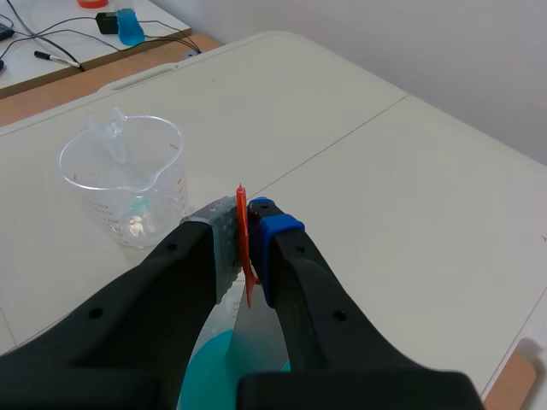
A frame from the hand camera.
Does the gap between the lens and the point at (158,72) exceed 12 inches? -> yes
If I'm looking through this camera, how far away is the point at (384,23)? -> approx. 23.1 inches
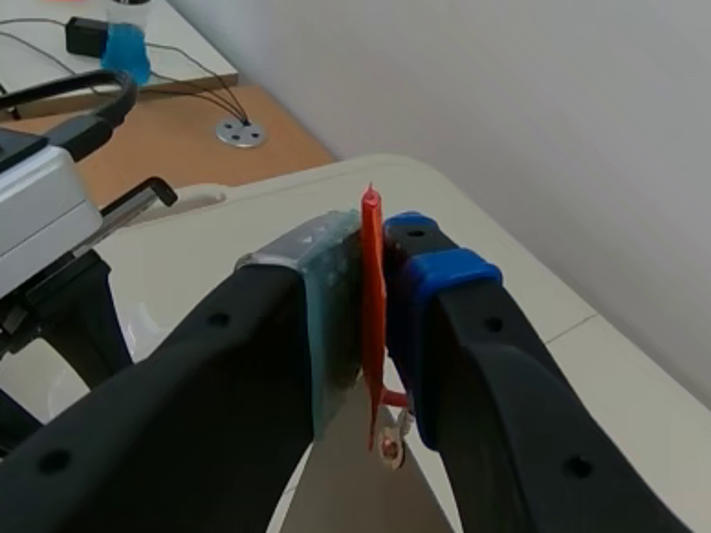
Does the gap between the lens and the point at (140,242) exceed 10 inches? -> yes
If I'm looking through this camera, how far away is the point at (525,376)? -> approx. 3.1 inches
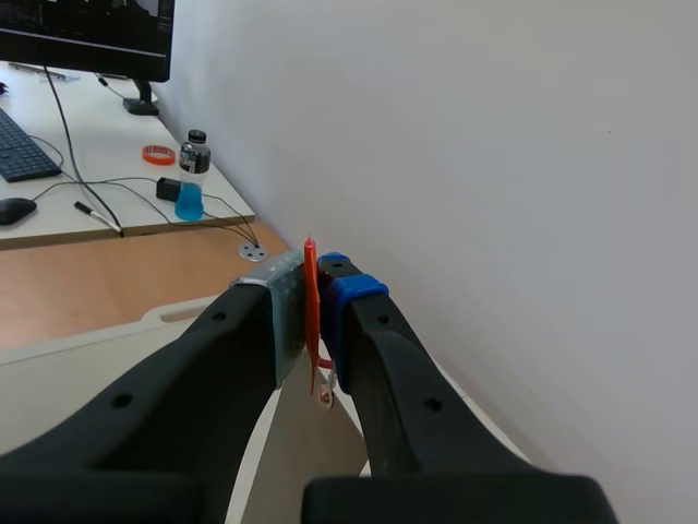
Does the gap between the lens and the point at (594,332) exceed 11 inches? -> yes
If I'm looking through this camera, how far away is the point at (95,68)? -> approx. 47.3 inches
